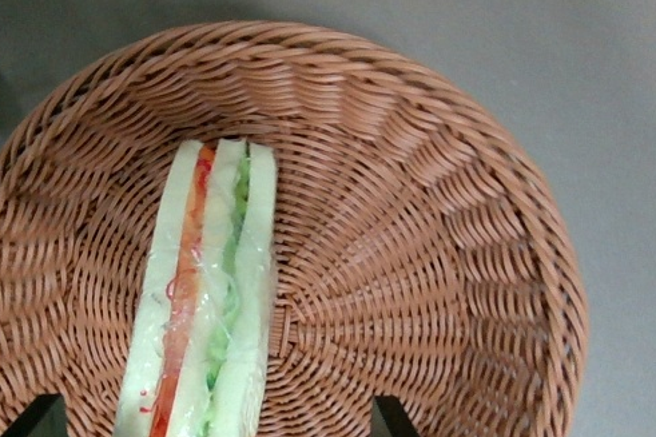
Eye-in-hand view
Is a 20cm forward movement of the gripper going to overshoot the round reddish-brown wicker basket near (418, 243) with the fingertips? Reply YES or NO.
YES.

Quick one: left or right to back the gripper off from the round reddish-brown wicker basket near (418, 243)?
Left.

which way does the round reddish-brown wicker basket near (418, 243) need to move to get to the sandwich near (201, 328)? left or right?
Left.

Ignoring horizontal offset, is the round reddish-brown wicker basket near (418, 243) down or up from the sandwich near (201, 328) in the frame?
Up.

